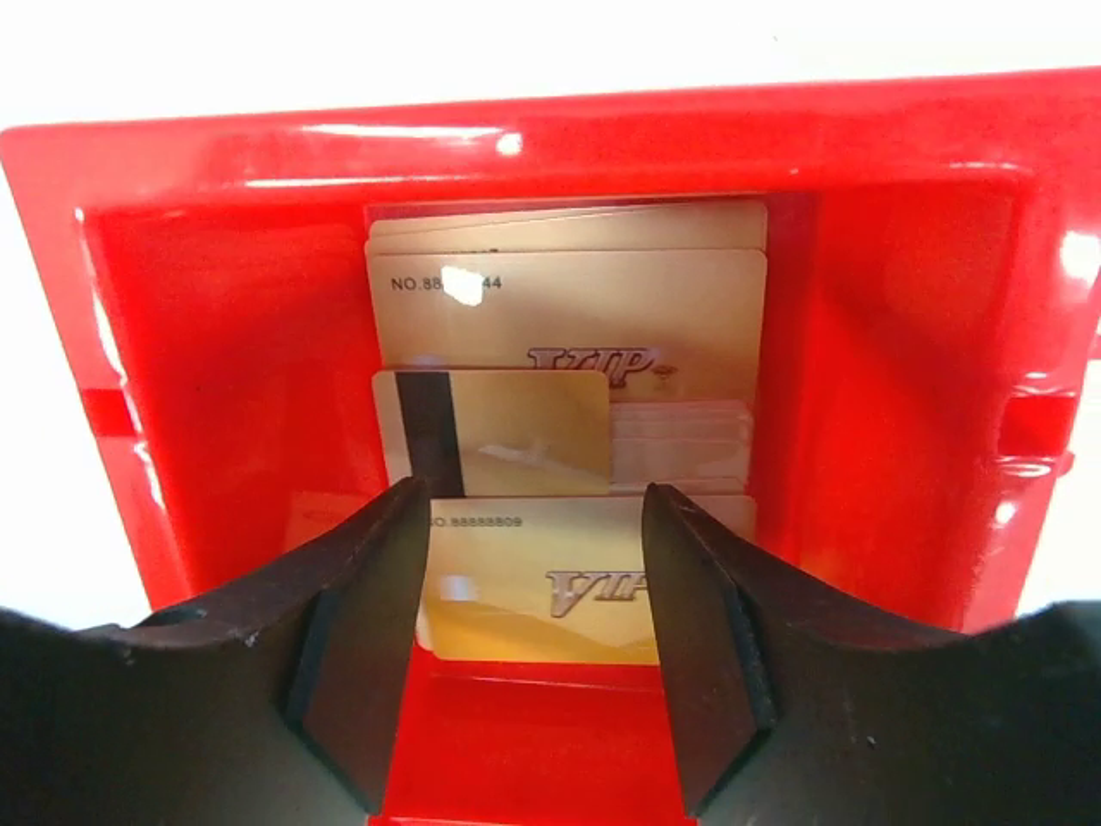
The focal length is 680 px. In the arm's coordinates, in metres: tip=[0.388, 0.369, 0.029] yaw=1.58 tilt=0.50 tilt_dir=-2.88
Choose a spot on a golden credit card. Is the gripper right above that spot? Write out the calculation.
Golden credit card: at (472, 431)
Going straight down, the gripper lands at: (534, 491)
Gap right in the picture ≈ -0.013 m
Gap up in the picture ≈ 0.014 m
Picture right, in the arm's axes = (cos(yaw), sin(yaw)) = (cos(1.58), sin(1.58)) = (-0.009, 1.000)
Picture up, in the arm's axes = (-sin(yaw), cos(yaw)) = (-1.000, -0.009)
Move = gap right × picture right + gap up × picture up = -0.013 × (-0.009, 1.000) + 0.014 × (-1.000, -0.009) = (-0.014, -0.013) m
New position = tip + move = (0.388, 0.369) + (-0.014, -0.013) = (0.374, 0.356) m
Distance to move = √((-0.014)² + (-0.013)²) = 0.019 m
Lined up (within 0.02 m)? 0.019 < 0.02, so yes
